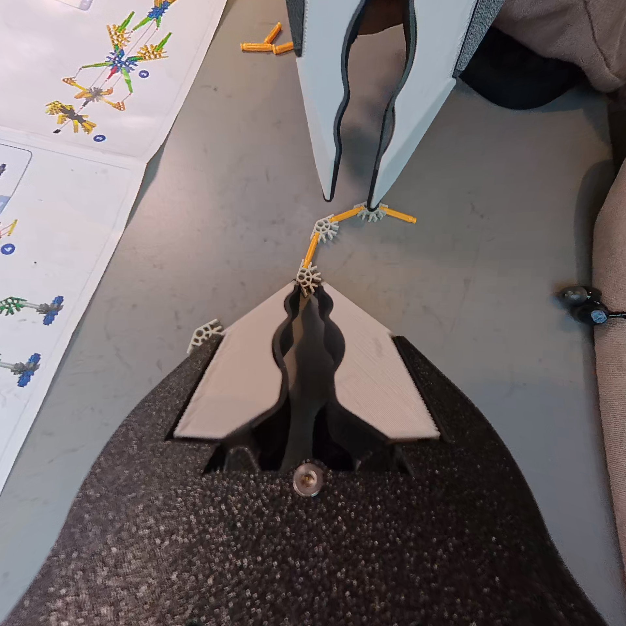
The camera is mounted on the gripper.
Question: Is the point at (564, 360) farther from the camera than the point at (221, 32), or is it the other way around?
Answer: the point at (221, 32)

Question: Need the farther of the point at (381, 380) and the point at (106, 197) from the camera.
Answer: the point at (106, 197)

Question: What's the distance from my viewpoint to the point at (592, 17) in centimetres?
Answer: approx. 17.1 centimeters

Question: The point at (86, 586) is less than 2 centimeters from camera, true?
Answer: no

Question: What depth does the camera see the point at (151, 254) at in centimetres?
Answer: approx. 15.3 centimeters

Question: In three-dimensional space, how far apart are the point at (381, 380) and the point at (86, 586) in centimetres?
Answer: approx. 7.1 centimeters

